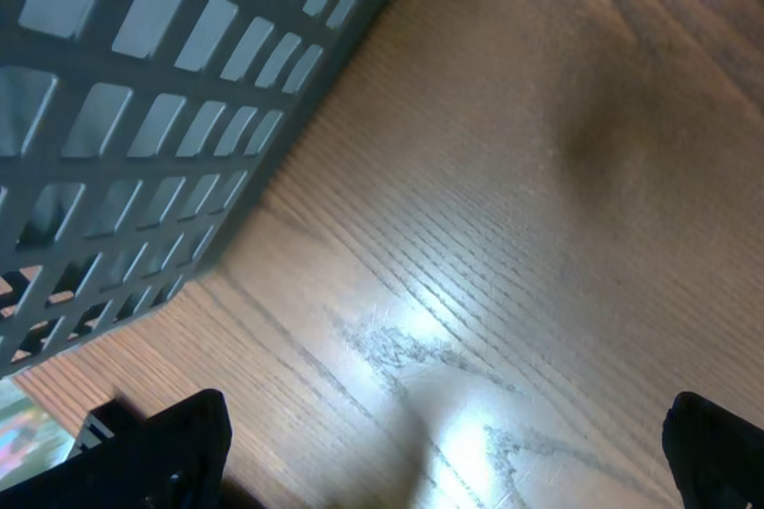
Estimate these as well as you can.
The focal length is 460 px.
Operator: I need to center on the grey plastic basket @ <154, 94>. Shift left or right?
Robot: left
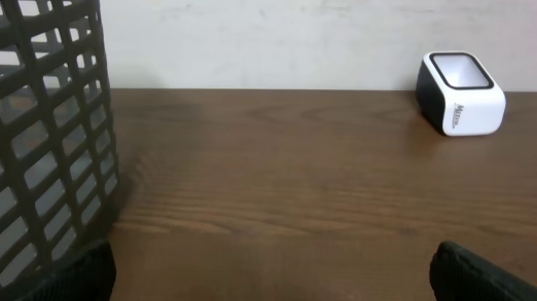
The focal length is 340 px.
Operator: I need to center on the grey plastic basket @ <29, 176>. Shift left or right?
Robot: left
